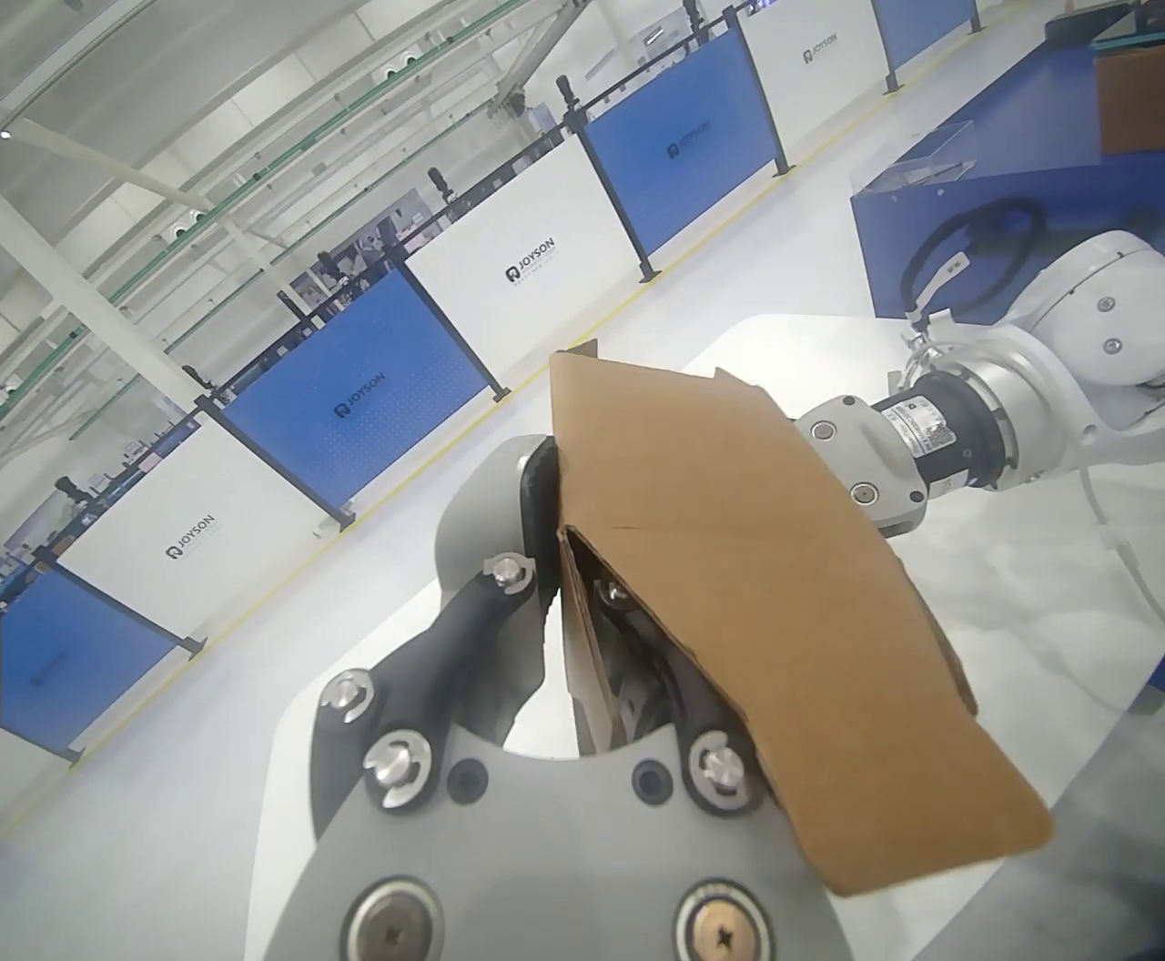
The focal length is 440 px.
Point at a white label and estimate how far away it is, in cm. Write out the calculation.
Position in the image: (916, 419)
Edge pixels: (903, 401), (937, 449)
Span in pixels = √((937 - 903)² + (449 - 401)²) = 59 px
Physical span ≈ 2.9 cm
Depth = focal length · physical span / span in pixels = 440 · 2.9 / 59 = 21.6 cm
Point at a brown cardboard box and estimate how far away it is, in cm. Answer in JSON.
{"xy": [786, 615], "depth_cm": 7.6}
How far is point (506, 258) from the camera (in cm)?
295.9
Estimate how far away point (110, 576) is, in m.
2.807
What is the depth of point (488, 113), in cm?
470.0
